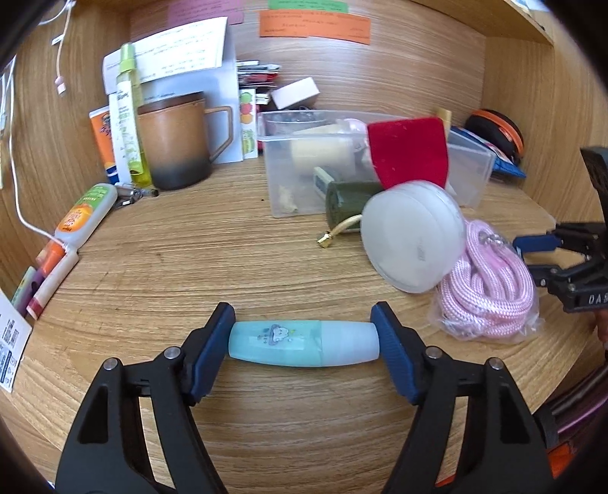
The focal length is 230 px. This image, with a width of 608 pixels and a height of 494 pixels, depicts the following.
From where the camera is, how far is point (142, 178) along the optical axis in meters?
0.263

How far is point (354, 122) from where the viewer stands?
0.274 m

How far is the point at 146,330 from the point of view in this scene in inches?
4.40

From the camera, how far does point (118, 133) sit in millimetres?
235

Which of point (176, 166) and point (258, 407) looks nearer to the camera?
point (258, 407)

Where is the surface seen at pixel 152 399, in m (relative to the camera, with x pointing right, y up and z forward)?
(-0.045, -0.046, 0.047)

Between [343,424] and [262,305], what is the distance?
81mm

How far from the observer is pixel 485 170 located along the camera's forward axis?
0.650 feet

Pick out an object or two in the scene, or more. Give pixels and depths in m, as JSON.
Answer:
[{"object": "brown mug", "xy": [179, 144], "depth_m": 0.221}, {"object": "spray bottle", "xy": [127, 114], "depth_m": 0.202}, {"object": "white cap", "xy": [349, 344], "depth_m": 0.098}, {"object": "red pouch", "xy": [410, 152], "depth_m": 0.152}, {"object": "round white case", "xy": [412, 238], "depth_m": 0.119}]

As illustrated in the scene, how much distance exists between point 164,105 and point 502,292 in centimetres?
34.0

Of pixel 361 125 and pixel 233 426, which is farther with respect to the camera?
pixel 361 125

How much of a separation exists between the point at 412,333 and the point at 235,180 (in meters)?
0.254

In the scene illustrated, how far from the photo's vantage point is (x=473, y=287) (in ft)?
0.399

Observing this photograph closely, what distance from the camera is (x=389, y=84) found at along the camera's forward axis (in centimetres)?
36.9

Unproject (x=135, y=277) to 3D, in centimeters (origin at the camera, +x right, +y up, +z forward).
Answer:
(-12.8, -2.4, 14.3)

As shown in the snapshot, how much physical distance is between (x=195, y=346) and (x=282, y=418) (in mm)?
51

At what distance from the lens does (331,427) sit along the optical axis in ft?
0.262

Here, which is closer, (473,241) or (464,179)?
(473,241)
